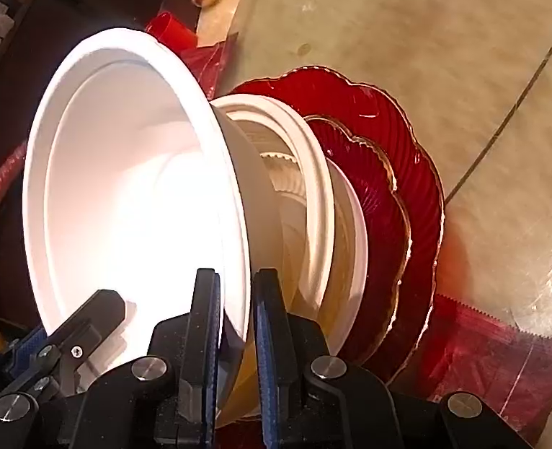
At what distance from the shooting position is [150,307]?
18.9cm

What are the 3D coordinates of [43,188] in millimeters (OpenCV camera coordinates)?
(-109, -15, 188)

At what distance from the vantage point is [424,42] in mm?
269

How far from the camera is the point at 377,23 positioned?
0.981 ft

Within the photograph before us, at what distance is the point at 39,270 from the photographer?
0.623ft

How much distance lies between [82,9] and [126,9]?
151 mm

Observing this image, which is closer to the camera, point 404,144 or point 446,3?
point 404,144

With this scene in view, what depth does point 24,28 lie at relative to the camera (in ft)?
3.047

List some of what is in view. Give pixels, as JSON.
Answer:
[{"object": "smaller white bowl", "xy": [296, 167]}]

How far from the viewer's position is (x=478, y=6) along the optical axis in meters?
0.250

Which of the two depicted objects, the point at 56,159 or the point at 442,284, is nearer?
the point at 56,159

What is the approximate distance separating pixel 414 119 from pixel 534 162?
0.082 meters

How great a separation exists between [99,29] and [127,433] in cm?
127.6

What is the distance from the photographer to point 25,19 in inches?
36.42

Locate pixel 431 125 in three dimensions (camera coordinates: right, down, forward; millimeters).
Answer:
(94, -57, 251)

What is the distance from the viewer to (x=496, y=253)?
207 millimetres

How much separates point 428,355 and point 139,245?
14.2cm

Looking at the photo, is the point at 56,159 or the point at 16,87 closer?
the point at 56,159
